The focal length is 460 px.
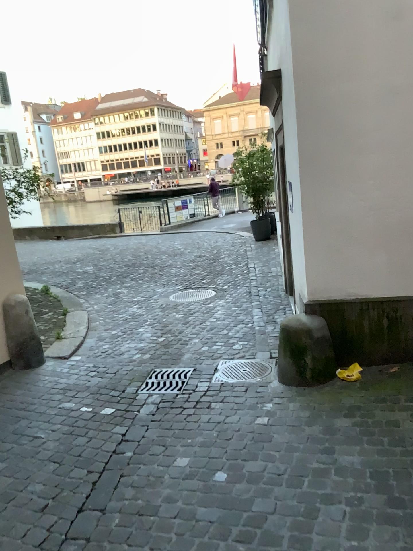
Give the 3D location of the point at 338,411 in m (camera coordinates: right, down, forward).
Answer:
(0.85, 0.91, 2.94)

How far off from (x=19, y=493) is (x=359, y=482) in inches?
69.6

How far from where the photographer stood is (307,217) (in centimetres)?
346

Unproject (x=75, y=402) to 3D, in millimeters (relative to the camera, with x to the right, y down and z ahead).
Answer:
(-1011, 1032, 3553)

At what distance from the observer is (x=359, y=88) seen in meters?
3.19

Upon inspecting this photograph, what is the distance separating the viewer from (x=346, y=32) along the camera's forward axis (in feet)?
10.3

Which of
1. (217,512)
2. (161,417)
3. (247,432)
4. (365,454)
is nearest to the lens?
(217,512)

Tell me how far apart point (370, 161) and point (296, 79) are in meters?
0.79

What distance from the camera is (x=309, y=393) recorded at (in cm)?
327

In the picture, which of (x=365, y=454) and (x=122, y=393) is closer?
(x=365, y=454)

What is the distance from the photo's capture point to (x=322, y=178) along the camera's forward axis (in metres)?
3.39

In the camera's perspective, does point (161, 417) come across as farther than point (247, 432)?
Yes

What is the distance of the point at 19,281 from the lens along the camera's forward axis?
4.41 m

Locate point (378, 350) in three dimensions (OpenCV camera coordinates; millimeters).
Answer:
(1343, 632, 3555)

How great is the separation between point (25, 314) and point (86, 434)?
1.73 m

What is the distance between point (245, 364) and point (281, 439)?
148 cm

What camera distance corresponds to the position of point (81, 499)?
239 cm

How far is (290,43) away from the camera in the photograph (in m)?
3.25

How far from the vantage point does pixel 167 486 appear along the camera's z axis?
2.40 meters

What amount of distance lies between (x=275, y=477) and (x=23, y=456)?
5.10ft

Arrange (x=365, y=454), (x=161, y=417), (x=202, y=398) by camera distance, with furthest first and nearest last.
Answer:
1. (x=202, y=398)
2. (x=161, y=417)
3. (x=365, y=454)

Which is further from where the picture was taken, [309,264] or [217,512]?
[309,264]

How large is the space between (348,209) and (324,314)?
0.84m
